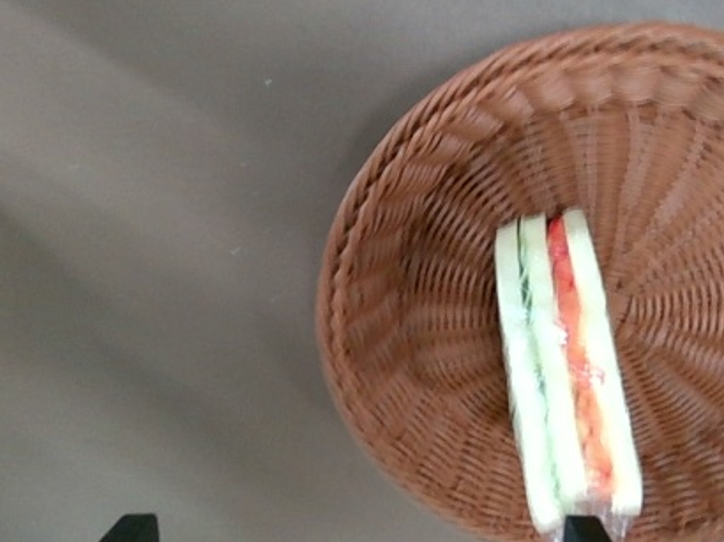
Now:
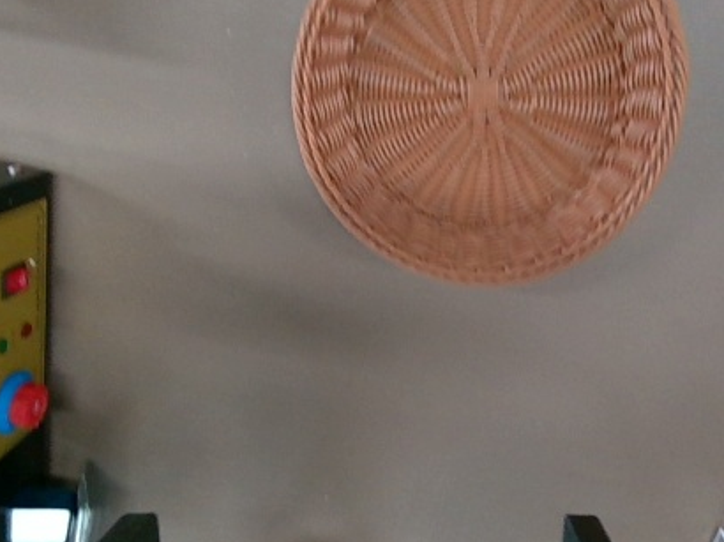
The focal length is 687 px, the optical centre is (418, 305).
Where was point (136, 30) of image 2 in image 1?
[130, 25]
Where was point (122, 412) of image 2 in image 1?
out of view
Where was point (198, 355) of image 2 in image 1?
[87, 459]
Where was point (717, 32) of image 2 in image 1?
out of view
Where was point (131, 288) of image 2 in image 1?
[19, 352]
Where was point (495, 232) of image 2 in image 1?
hidden
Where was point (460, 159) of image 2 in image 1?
hidden
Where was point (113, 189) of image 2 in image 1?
[30, 223]
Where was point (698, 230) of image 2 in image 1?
out of view
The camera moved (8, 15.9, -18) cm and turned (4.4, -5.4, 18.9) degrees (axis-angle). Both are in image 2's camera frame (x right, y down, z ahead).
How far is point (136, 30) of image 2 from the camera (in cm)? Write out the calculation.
Same point in image 1: (130, 25)
Lens distortion: small
Without the rotation = (130, 25) rotated by (-4.4, 5.4, -18.9) degrees = (146, 184)
Parallax in y = 184 − 30 = 154 px
Pixels from centre = 184 − 305 = -121 px
Depth = (focal length × move down − pixels from centre × move ahead) / parallax = (687 × 15.9 − (-121) × (-18)) / 154 = (10923.3 − 2178) / 154 = 8745.3 / 154 = 56.8 cm
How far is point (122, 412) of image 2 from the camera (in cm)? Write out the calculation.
Same point in image 1: out of view, so can't triangulate
Depth by eye ≈ 69.6 cm
